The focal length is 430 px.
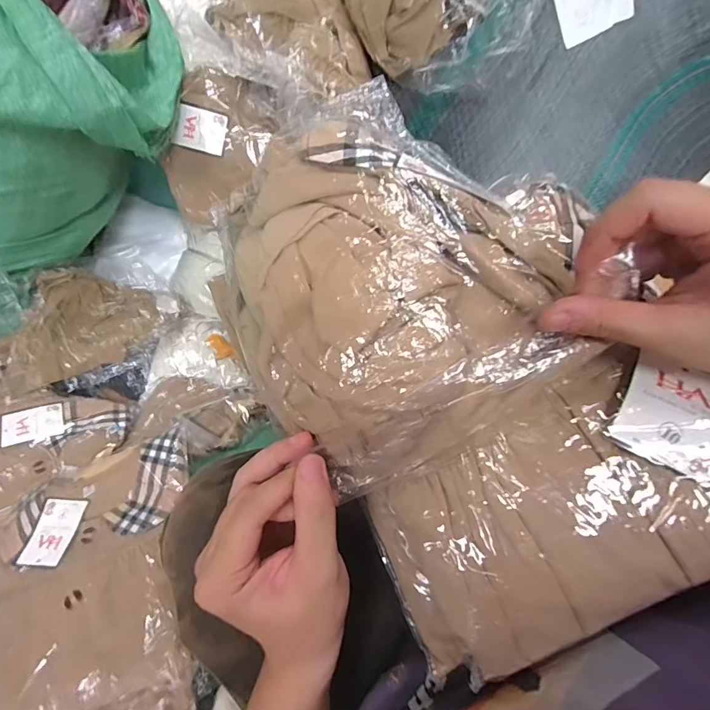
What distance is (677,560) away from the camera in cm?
23.2

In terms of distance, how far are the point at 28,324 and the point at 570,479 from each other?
2.309 ft

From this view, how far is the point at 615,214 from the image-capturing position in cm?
20.3

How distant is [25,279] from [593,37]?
0.86 metres

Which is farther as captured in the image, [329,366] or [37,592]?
[37,592]

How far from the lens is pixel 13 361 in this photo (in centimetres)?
62.8

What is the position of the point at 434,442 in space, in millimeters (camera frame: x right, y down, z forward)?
(47, 52, 253)

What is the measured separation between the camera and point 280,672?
0.24 meters

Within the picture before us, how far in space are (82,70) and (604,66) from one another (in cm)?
65.8

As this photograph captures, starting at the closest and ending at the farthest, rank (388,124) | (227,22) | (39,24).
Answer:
(388,124) → (39,24) → (227,22)

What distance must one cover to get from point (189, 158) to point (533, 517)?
654 millimetres

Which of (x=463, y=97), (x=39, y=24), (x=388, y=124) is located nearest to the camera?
(x=388, y=124)

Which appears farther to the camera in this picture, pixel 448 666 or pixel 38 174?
pixel 38 174

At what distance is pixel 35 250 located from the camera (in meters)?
0.64

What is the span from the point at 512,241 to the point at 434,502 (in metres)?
0.16

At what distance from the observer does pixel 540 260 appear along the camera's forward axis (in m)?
0.26

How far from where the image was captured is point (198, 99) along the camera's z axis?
622 mm

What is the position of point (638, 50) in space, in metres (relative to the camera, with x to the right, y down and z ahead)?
(0.388, -0.416, 0.586)

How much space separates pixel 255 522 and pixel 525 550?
148mm

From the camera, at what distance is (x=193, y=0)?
0.61m

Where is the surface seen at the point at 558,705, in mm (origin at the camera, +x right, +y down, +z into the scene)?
(109, 189, 230)

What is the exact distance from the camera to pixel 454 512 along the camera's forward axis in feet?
0.82

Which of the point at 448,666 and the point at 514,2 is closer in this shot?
the point at 448,666
